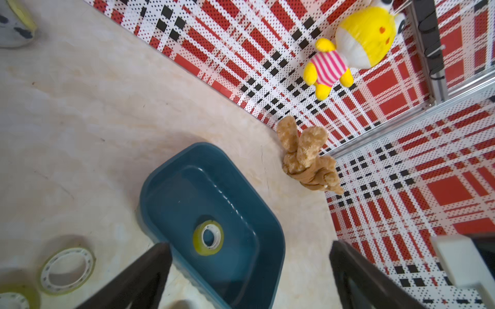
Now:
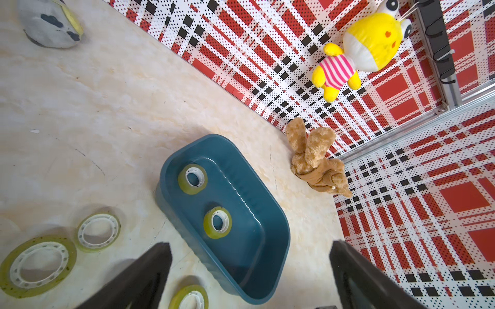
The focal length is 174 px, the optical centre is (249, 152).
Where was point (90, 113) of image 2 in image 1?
[52, 126]
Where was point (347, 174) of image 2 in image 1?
[338, 169]
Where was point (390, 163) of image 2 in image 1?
[380, 158]
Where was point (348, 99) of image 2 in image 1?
[339, 95]
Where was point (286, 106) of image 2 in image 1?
[276, 103]
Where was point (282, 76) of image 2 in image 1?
[272, 73]
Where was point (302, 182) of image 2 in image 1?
[294, 182]
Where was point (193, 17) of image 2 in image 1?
[172, 8]
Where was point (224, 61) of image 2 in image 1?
[209, 56]
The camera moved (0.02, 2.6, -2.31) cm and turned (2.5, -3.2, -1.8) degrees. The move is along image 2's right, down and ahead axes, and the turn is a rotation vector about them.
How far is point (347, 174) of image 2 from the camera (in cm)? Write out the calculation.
In image 1: (338, 169)
Lens distortion: small
With the camera's turn undone = (338, 169) rotated by (-2.5, 3.2, 1.8) degrees = (350, 180)
Shift in y = 180 - 174 = 6 px, too small to triangulate
Estimated depth ≈ 79.6 cm
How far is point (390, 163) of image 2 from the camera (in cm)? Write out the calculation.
In image 1: (380, 158)
Lens distortion: small
With the camera's turn undone = (380, 158) rotated by (-2.5, 3.2, 1.8) degrees = (396, 171)
Shift in y = 171 - 163 = 8 px, too small to triangulate
Estimated depth ≈ 67.9 cm
